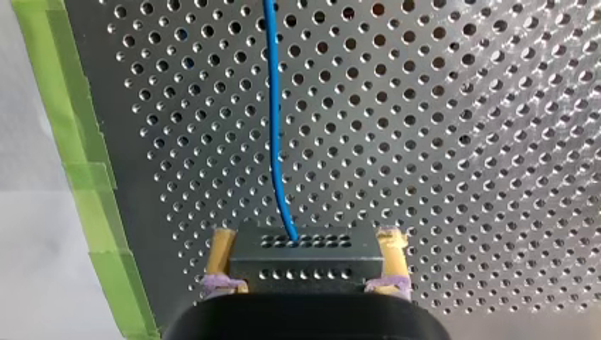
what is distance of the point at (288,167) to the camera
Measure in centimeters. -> About 35.0 cm.
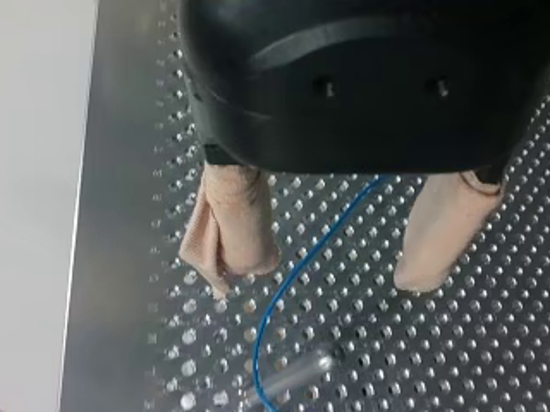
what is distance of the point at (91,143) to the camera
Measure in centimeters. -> About 38.8 cm.
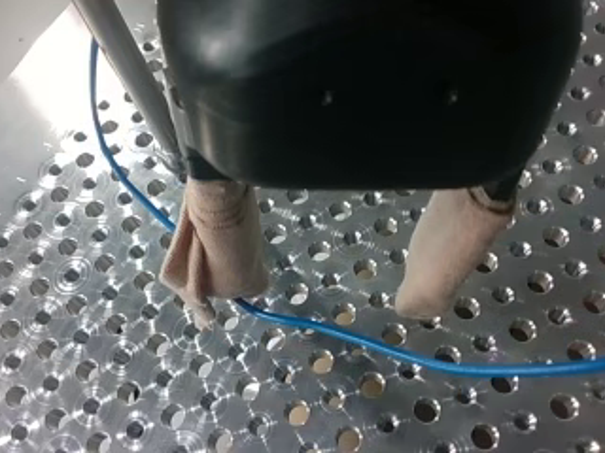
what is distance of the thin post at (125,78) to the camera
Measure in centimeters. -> About 21.4 cm.
